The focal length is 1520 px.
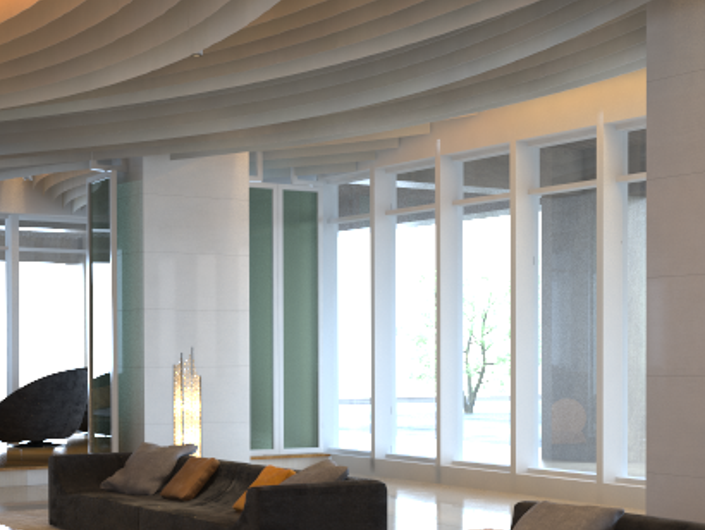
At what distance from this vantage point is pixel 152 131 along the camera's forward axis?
51.0 feet

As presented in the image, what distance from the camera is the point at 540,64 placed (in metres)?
12.2

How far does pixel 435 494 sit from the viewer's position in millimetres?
14940

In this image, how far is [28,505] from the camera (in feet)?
47.1

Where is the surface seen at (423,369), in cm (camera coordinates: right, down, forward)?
(79, 116, 1693)

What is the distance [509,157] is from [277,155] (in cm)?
384

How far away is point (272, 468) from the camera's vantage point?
10.4m

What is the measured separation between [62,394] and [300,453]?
11.5 feet

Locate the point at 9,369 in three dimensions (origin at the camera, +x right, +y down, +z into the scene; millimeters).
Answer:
(-5183, 1613, 23923)

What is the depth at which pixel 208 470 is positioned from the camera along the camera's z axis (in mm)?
11304

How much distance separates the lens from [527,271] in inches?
596

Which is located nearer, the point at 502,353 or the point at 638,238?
the point at 638,238

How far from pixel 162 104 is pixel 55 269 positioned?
9.93 meters

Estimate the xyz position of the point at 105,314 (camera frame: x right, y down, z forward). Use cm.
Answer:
(-271, 56, 1734)

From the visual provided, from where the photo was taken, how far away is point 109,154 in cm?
1707

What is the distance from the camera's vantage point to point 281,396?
59.6ft

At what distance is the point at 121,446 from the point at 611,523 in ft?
35.7

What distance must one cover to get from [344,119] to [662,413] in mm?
6092

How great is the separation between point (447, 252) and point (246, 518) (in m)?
7.47

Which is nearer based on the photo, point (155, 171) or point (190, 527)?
point (190, 527)

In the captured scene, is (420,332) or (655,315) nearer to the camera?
(655,315)

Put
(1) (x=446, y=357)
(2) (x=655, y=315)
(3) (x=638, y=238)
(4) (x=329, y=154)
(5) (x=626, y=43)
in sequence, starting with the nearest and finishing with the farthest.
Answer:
(2) (x=655, y=315)
(5) (x=626, y=43)
(3) (x=638, y=238)
(1) (x=446, y=357)
(4) (x=329, y=154)

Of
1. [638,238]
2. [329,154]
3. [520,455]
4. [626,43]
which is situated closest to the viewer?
[626,43]
